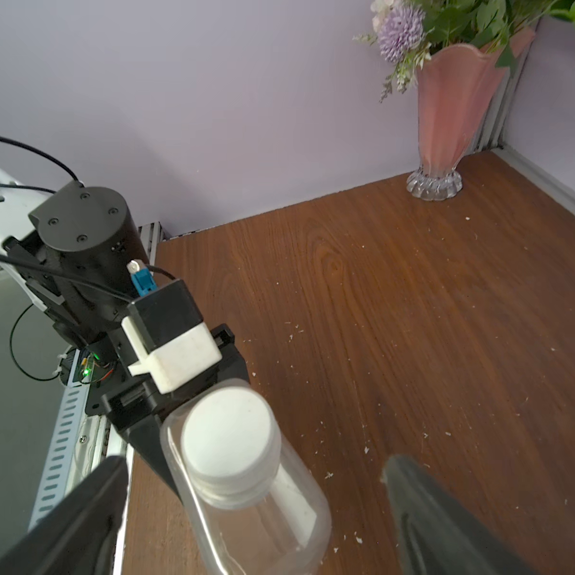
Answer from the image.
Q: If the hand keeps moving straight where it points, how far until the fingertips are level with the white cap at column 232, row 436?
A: 0.9 inches.
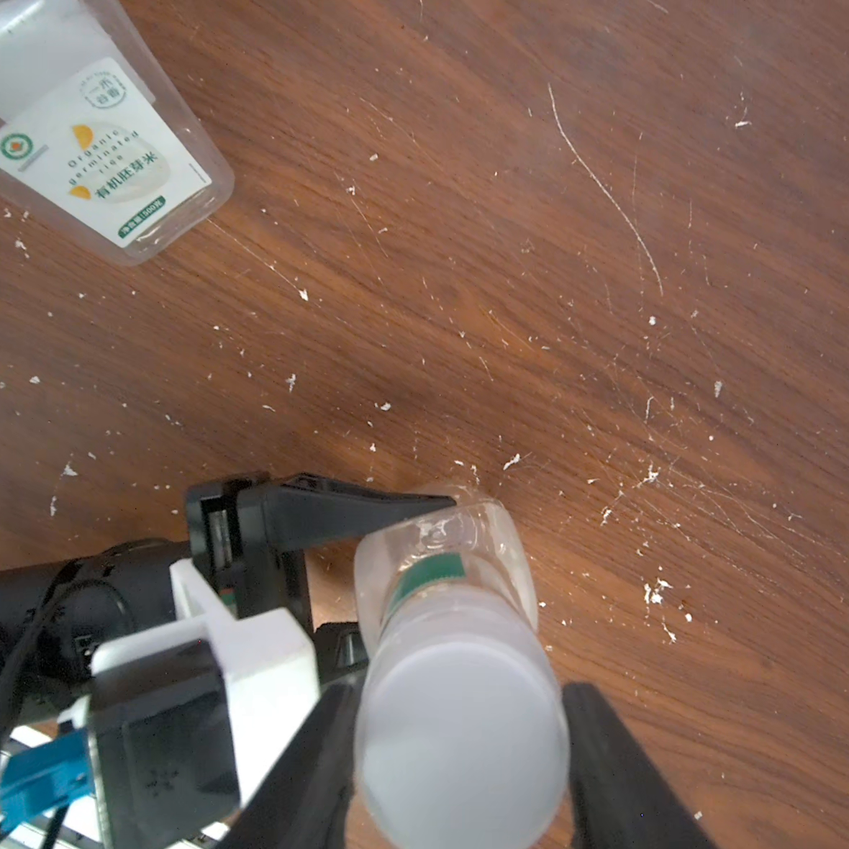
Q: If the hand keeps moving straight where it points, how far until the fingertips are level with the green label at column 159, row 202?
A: 8.3 inches.
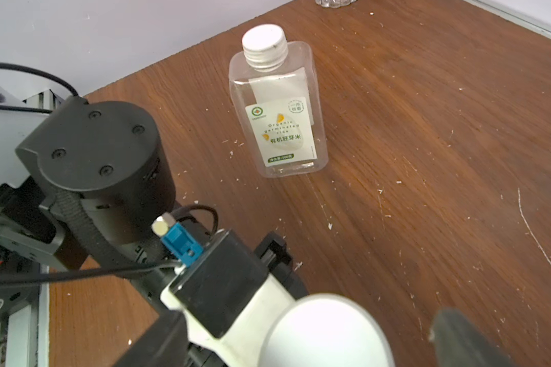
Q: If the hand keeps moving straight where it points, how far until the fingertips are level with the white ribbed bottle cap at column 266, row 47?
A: 9.4 inches.
